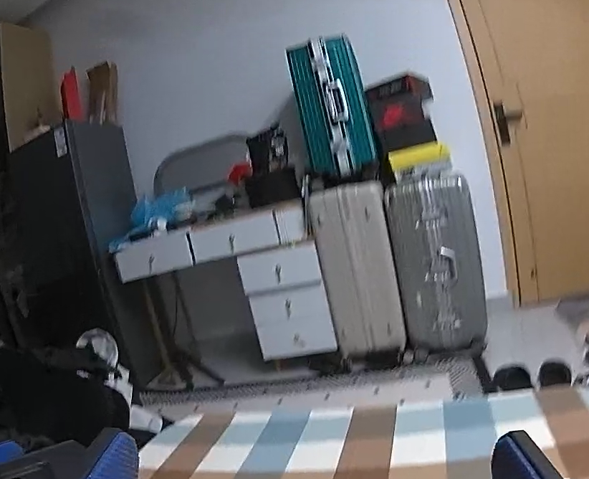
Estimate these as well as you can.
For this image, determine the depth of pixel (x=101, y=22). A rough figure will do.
2.8 m.
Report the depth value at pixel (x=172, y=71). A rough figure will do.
Roughly 2.8 m from the viewpoint.
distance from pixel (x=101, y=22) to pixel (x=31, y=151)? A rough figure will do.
It comes to 1.3 m.
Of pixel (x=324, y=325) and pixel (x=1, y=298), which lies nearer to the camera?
It looks like pixel (x=324, y=325) is nearer.
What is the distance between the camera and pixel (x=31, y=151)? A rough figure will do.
Roughly 2.2 m.
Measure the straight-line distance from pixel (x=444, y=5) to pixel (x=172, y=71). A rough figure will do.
They're about 1.8 m apart.
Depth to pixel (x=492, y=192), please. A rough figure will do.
The depth is 2.5 m.
